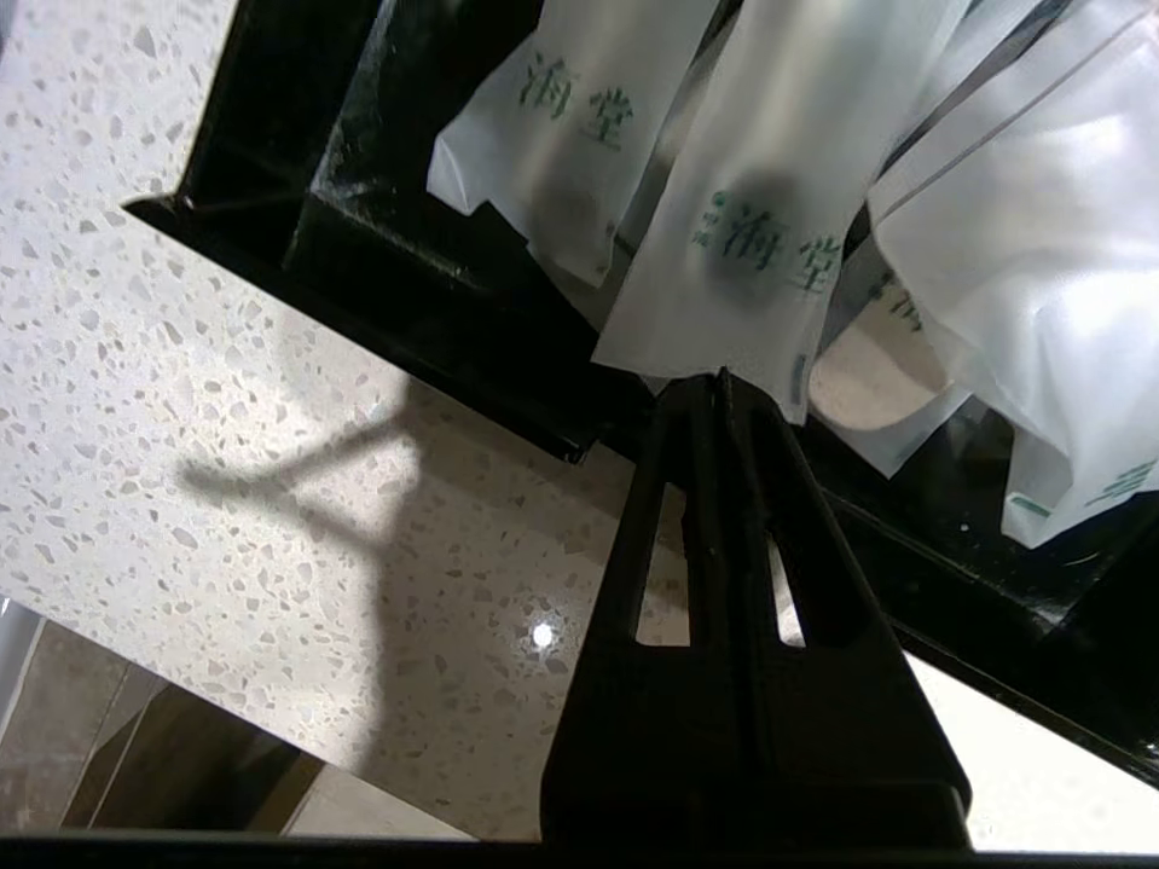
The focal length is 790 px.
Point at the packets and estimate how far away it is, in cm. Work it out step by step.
Pixel: (757, 230)
Edge pixels: (682, 142), (856, 210)
Size in the image = √((856 − 682)² + (210 − 142)²) = 187 px
Real size ≈ 3.1 cm
Depth = focal length × real size / size in the image = 790 × 3.1 / 187 = 13.1 cm
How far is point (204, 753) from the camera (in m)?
0.97
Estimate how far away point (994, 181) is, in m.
0.13
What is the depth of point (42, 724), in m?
0.55
